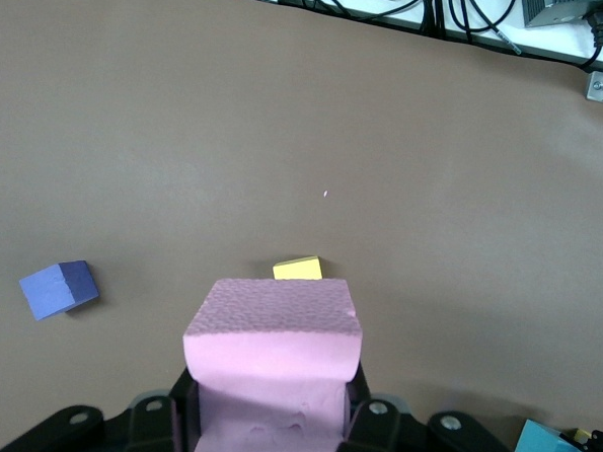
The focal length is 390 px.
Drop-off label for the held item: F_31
Estimate the camera's range to pixel <196, 442>. Answer in a sentence.
Answer:
Seen from the camera, pixel <196, 442> lies at a depth of 0.131 m.
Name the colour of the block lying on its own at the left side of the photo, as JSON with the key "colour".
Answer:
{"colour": "blue"}
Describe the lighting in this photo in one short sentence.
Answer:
The lighting is soft and fairly even, with gentle shadows on the surface.
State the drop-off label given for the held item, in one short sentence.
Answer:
The drop-off label for the held item is F_31.
how far away is the pink block near <273, 339> from the camera in this shot
Answer in a sentence.
Answer:
The z-distance from the camera to the pink block near <273, 339> is 0.129 m.
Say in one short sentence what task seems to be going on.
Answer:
A gripper seems to be picking up or moving coloured blocks on a flat surface.
What's the depth of pixel <585, 99> in this frame? Answer in a sentence.
Answer:
The distance from the camera to pixel <585, 99> comes out to 0.567 m.
